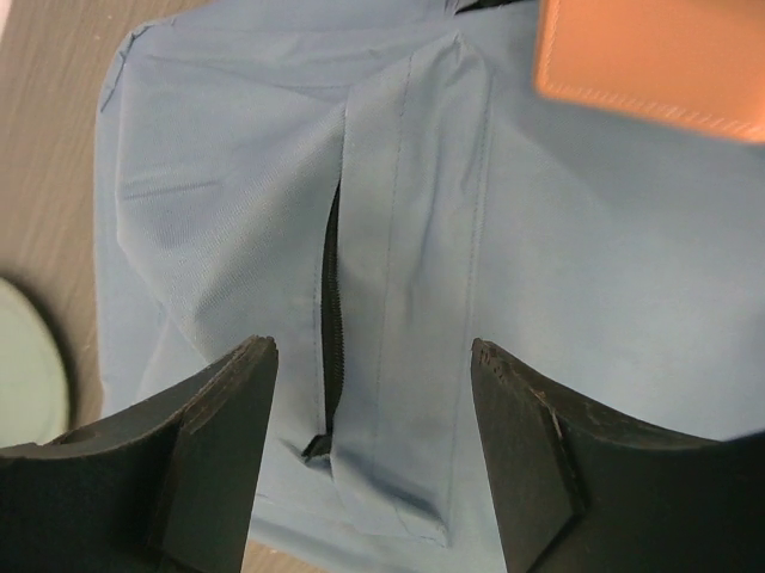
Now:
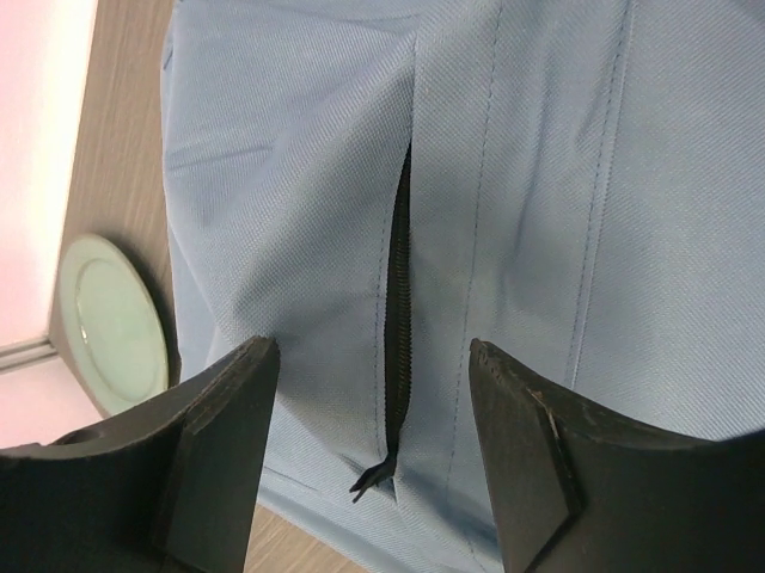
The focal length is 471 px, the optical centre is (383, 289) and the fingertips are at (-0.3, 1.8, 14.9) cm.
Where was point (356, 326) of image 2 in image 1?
[297, 327]
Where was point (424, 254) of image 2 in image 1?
[349, 270]
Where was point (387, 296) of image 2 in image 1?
[322, 303]
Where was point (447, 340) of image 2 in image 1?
[369, 341]
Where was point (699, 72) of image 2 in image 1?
[537, 142]
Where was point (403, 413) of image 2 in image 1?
[337, 399]
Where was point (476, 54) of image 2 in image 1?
[389, 121]
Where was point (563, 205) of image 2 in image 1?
[453, 232]
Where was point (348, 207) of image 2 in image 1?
[290, 231]
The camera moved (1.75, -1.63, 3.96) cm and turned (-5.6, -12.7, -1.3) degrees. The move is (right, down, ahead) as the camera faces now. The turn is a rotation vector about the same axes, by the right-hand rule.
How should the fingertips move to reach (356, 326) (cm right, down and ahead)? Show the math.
Same point in image 1: (297, 327)
Lens distortion: small
With the camera's turn undone = (297, 327) rotated by (5.6, 12.7, 1.3) degrees = (402, 280)
Disparity in x = 402 - 356 = 46 px
Pixels from centre = 402 - 383 = 19 px
Depth = (focal length · move right - pixels from centre · move ahead) / disparity = (471 · 1.75 - 19 · 3.96) / 46 = (824.25 - 75.24) / 46 = 749.01 / 46 = 16.3 cm
Right of the camera = (x - centre x) · depth / focal length = (356 - 383) · 16.3 / 471 = -0.9 cm
Down from the camera = (y - centre y) · depth / focal length = (326 - 289) · 16.3 / 471 = 1.3 cm
From the fingertips = (right, down, depth) - fingertips = (-0.9, 1.3, 16.3) - (-0.3, 1.8, 14.9) = (-0.6, -0.5, 1.4) cm
Between the fingers? maybe
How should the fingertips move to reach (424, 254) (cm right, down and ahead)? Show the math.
Same point in image 1: (349, 270)
Lens distortion: small
With the camera's turn undone = (349, 270) rotated by (5.6, 12.7, 1.3) degrees = (455, 223)
Disparity in x = 455 - 424 = 31 px
Pixels from centre = 455 - 383 = 72 px
Depth = (focal length · move right - pixels from centre · move ahead) / disparity = (471 · 1.75 - 72 · 3.96) / 31 = (824.25 - 285.12) / 31 = 539.13 / 31 = 17.4 cm
Right of the camera = (x - centre x) · depth / focal length = (424 - 383) · 17.4 / 471 = 1.5 cm
Down from the camera = (y - centre y) · depth / focal length = (254 - 289) · 17.4 / 471 = -1.3 cm
From the fingertips = (right, down, depth) - fingertips = (1.5, -1.3, 17.4) - (-0.3, 1.8, 14.9) = (1.8, -3.1, 2.5) cm
Between the fingers? no
